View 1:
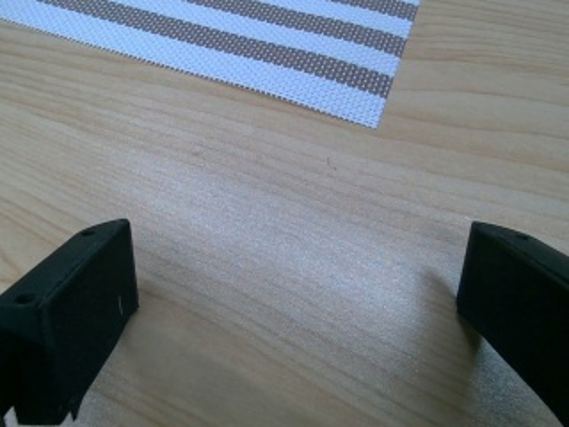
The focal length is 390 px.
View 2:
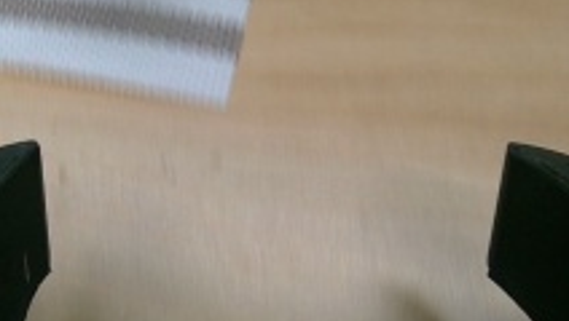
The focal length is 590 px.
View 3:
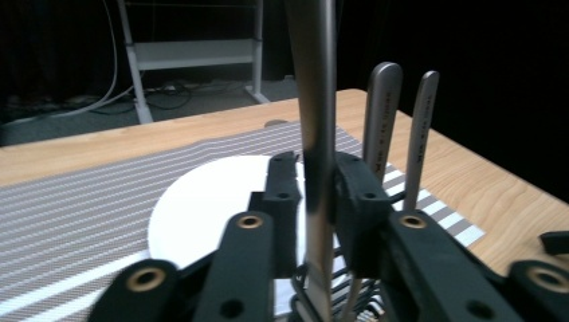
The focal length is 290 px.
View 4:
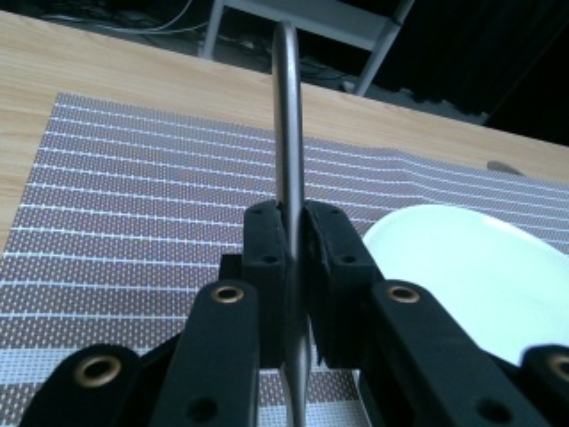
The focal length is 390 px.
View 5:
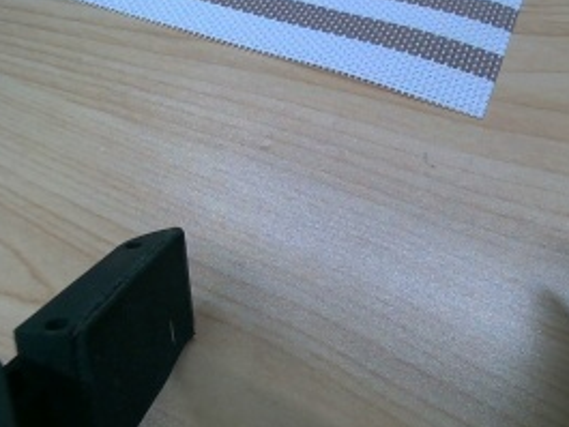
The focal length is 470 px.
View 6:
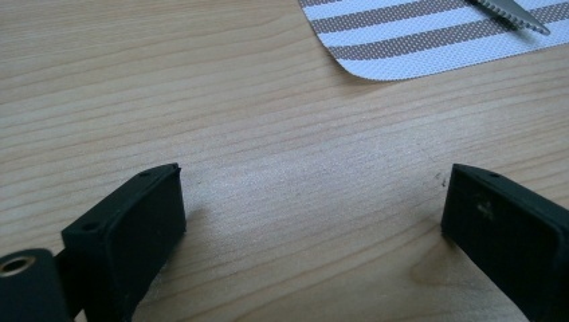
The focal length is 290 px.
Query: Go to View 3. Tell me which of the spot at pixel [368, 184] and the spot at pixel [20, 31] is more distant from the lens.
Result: The spot at pixel [20, 31].
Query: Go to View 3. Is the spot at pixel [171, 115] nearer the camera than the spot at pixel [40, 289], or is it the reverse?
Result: The spot at pixel [40, 289].
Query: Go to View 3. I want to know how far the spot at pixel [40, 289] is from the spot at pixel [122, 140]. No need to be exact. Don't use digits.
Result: Nine inches.
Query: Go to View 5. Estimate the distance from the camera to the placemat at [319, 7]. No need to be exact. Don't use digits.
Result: Six inches.
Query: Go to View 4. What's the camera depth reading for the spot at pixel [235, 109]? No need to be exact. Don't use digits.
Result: Ten inches.
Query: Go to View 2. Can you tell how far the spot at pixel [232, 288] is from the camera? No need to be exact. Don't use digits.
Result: Five inches.
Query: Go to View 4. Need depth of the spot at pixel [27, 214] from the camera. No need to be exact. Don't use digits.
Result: Six inches.
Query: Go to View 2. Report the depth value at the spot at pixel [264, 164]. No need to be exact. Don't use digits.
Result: Five inches.
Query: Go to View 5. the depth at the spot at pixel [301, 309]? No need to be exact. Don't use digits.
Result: Four inches.
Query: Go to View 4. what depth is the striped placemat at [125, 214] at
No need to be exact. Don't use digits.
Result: Seven inches.
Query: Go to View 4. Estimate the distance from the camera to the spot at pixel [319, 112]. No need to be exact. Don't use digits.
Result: Twelve inches.
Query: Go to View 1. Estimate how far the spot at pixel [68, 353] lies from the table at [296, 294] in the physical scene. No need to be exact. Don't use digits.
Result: Two inches.
